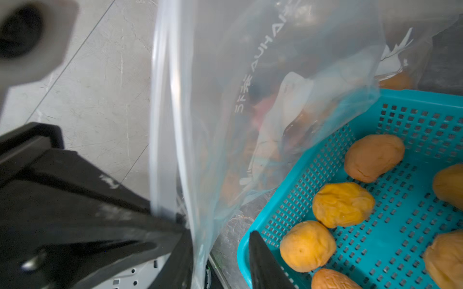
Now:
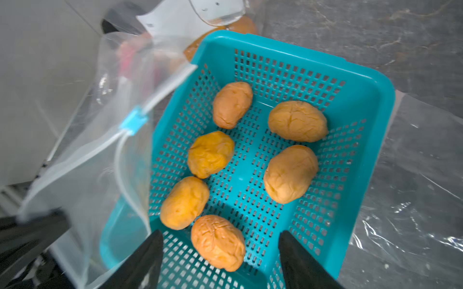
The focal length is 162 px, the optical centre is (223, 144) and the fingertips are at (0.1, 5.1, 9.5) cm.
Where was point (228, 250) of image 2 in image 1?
out of view
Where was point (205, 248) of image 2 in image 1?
out of view
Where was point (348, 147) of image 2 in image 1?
out of view
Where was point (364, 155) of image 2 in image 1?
out of view
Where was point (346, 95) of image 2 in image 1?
out of view
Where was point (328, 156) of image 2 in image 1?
out of view
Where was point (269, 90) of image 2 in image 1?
[434, 147]
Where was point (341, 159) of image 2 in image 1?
out of view
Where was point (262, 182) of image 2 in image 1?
[421, 261]
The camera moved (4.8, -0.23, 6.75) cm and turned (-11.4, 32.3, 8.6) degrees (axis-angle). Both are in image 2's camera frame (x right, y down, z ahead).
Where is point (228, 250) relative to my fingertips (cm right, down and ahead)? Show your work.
Match in image 1: out of view, so can't triangulate
Depth by eye ≈ 23.3 cm
Right of the camera ≈ 0.7 cm
Down from the camera ≈ 14.2 cm
From the fingertips = (right, down, depth) − fingertips = (0.7, 14.2, 23.3) − (0.1, 5.1, 9.5) = (0.6, 9.1, 13.8) cm
Between the fingers? no
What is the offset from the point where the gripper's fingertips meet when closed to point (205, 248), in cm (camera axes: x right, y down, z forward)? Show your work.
Match in image 1: out of view, so can't triangulate
Depth by eye ≈ 23.8 cm
Right of the camera ≈ -2.7 cm
Down from the camera ≈ 14.3 cm
From the fingertips = (right, down, depth) − fingertips = (-2.7, 14.3, 23.8) − (0.1, 5.1, 9.5) = (-2.8, 9.2, 14.3) cm
Between the fingers? no
